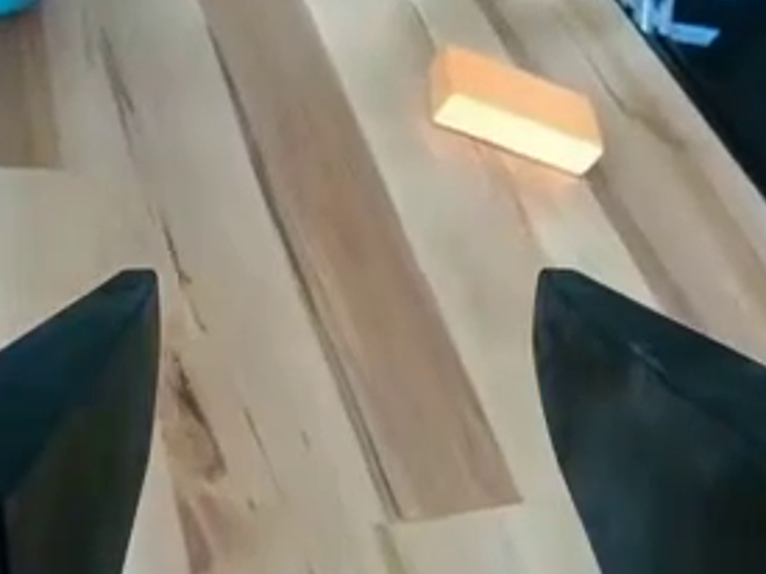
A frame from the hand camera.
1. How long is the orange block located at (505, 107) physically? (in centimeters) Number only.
6.5
